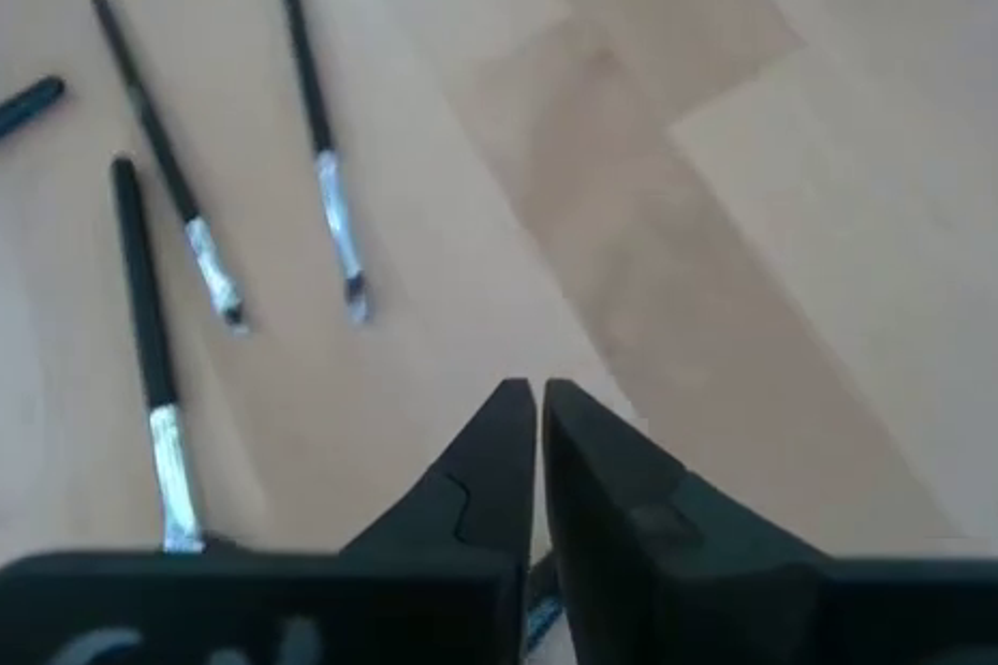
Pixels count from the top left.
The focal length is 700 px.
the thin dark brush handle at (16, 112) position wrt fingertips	16.4 cm left, 3.6 cm up, 14.1 cm forward
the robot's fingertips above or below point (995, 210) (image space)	below
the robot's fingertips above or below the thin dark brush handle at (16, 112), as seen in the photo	below
